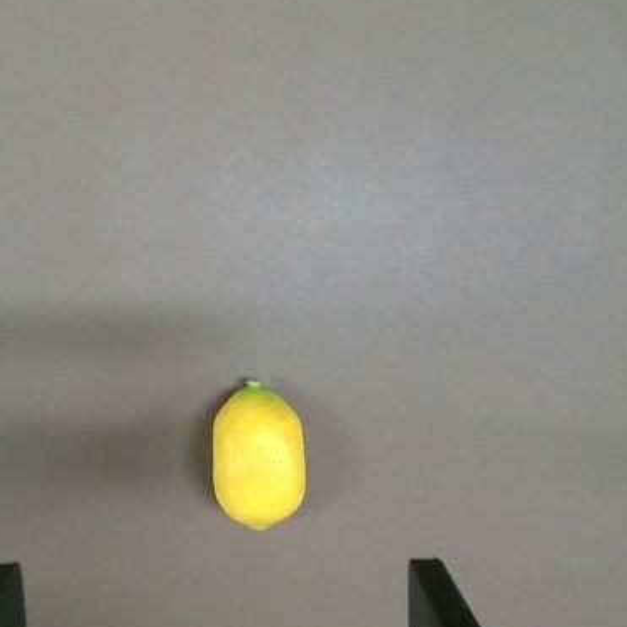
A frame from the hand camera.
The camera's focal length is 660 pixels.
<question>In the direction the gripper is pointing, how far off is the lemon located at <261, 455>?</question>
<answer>approx. 214 mm</answer>
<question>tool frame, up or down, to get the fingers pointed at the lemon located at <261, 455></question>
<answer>down</answer>
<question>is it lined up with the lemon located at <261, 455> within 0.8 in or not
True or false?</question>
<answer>false</answer>
